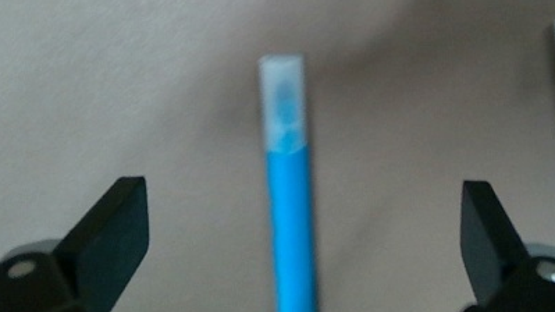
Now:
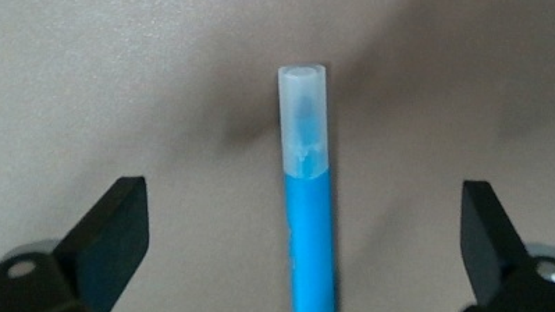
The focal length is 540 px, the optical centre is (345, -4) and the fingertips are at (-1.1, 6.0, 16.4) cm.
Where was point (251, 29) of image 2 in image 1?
[237, 23]
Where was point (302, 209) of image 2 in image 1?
[283, 188]
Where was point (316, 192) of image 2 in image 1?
[295, 174]
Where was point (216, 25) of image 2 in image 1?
[206, 19]
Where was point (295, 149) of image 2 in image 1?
[275, 128]
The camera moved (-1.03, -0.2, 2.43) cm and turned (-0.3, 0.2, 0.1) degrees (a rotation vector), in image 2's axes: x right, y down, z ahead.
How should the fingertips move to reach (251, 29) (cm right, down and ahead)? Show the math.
In image 1: (237, 23)
Lens distortion: small
Corrected for the turn = (237, 23) rotated by (0.3, -0.2, -0.1) degrees = (235, 20)
Disparity in x = 235 - 251 = -16 px
Pixels from centre = 235 - 345 = -110 px
Depth = (focal length × move right - pixels from centre × move ahead) / disparity = (540 × (-1.03) - (-110) × 2.43) / (-16) = (-556.2 - (-267.3)) / (-16) = -288.9 / (-16) = 18.1 cm
Right of the camera = (x - centre x) × depth / focal length = (251 - 345) × 18.1 / 540 = -3.2 cm
Down from the camera = (y - centre y) × depth / focal length = (29 - (-4)) × 18.1 / 540 = 1.1 cm
From the fingertips = (right, down, depth) - fingertips = (-3.2, 1.1, 18.1) - (-1.1, 6.0, 16.4) = (-2.1, -4.9, 1.7) cm
Would the fingertips close on that exact spot? no
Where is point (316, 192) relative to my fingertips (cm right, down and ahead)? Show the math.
In image 1: (295, 174)
Lens distortion: small
Corrected for the turn = (295, 174) rotated by (0.3, -0.2, -0.1) degrees = (293, 171)
Disparity in x = 293 - 316 = -23 px
Pixels from centre = 293 - 345 = -52 px
Depth = (focal length × move right - pixels from centre × move ahead) / disparity = (540 × (-1.03) - (-52) × 2.43) / (-23) = (-556.2 - (-126.36)) / (-23) = -429.84 / (-23) = 18.7 cm
Right of the camera = (x - centre x) × depth / focal length = (316 - 345) × 18.7 / 540 = -1.0 cm
Down from the camera = (y - centre y) × depth / focal length = (192 - (-4)) × 18.7 / 540 = 6.8 cm
From the fingertips = (right, down, depth) - fingertips = (-1.0, 6.8, 18.7) - (-1.1, 6.0, 16.4) = (0.1, 0.8, 2.3) cm
Would the fingertips close on that exact spot? no
